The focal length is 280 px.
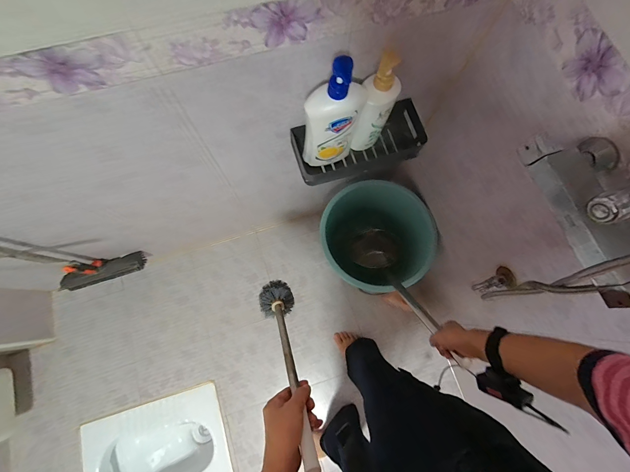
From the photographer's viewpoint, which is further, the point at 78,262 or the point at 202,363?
the point at 202,363

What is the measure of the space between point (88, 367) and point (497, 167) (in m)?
1.502

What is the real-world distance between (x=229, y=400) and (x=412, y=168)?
1080 millimetres

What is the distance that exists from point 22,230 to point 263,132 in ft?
2.084

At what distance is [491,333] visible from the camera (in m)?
0.467

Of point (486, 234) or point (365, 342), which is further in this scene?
point (365, 342)

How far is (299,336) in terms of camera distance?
1.128 meters

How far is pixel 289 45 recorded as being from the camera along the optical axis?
1.450 ft

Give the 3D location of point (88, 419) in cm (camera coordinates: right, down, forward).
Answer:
(-82.0, 66.4, 102.3)

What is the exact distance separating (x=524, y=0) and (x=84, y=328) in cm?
161.5

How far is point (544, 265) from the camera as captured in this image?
57.7 centimetres

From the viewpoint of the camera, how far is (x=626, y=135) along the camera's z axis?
0.401m

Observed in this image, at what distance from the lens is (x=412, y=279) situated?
1031 millimetres

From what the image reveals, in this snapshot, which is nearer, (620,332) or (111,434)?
(620,332)

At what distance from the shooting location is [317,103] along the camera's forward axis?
1.596 feet

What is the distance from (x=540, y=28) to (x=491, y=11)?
111 mm

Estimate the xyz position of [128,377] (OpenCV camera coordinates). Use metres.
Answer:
(-0.696, 0.528, 1.053)

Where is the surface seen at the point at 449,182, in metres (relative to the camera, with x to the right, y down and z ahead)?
(0.377, -0.149, 0.789)

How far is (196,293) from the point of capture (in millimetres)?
1158

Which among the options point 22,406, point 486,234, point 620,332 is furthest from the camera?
point 22,406

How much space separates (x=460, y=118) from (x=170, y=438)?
1.560 metres

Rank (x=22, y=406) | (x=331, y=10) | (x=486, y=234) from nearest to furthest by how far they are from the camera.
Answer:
1. (x=331, y=10)
2. (x=486, y=234)
3. (x=22, y=406)

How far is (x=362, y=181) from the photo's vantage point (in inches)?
40.86
